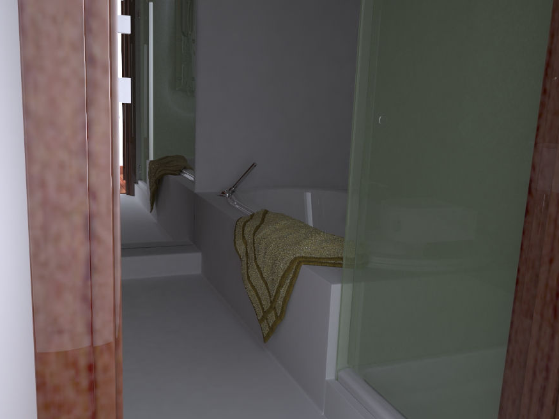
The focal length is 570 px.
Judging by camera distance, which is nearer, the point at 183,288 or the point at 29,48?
the point at 29,48

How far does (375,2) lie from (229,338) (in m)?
1.49

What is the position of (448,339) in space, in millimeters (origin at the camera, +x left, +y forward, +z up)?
(-405, 1373, -313)

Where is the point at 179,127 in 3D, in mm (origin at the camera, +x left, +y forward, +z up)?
(576, 3262, 474)

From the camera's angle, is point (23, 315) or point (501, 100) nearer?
point (23, 315)

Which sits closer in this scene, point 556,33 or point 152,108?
point 556,33

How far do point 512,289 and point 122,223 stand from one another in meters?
2.48

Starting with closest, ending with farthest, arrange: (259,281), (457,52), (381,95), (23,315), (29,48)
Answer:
(29,48) → (23,315) → (457,52) → (381,95) → (259,281)

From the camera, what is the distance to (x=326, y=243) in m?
2.09

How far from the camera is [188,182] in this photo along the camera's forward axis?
3.34 metres

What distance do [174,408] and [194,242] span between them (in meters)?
1.64

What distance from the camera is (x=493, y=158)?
1218 mm

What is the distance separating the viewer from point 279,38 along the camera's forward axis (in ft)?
11.2

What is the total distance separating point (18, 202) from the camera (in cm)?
58

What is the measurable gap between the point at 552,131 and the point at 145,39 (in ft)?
8.45

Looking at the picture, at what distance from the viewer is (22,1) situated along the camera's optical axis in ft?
1.66

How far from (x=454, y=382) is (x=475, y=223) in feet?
1.28

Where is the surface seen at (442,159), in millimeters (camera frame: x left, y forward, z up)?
(-390, 1372, 119)

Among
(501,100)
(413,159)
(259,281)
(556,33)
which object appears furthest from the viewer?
(259,281)

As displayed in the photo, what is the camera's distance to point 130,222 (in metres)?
3.26

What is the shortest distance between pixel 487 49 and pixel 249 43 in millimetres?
2301

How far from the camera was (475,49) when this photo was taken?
1.26 meters

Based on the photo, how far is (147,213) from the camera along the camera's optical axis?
10.8ft
